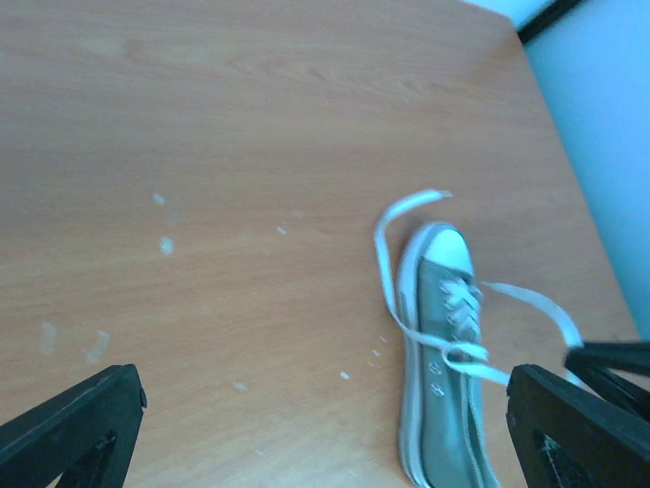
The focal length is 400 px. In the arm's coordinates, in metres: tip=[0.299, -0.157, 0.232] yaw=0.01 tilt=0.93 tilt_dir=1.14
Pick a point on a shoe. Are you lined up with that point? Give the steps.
Shoe: at (437, 307)
Where the gripper would land, going straight down: (164, 397)
Offset right in the image ≈ 0.225 m
Offset up in the image ≈ 0.082 m
Image right, in the arm's axes = (cos(yaw), sin(yaw)) = (cos(0.01), sin(0.01)) = (1.000, 0.010)
Image up, in the arm's axes = (-sin(yaw), cos(yaw)) = (-0.010, 1.000)
Move = offset right × image right + offset up × image up = 0.225 × (1.000, 0.010) + 0.082 × (-0.010, 1.000) = (0.224, 0.084) m
Target = tip + move = (0.299, -0.157) + (0.224, 0.084) = (0.523, -0.073) m
Length of the move = √(0.224² + 0.084²) = 0.239 m
Lined up (within 0.02 m)? 0.239 ≥ 0.02, so no
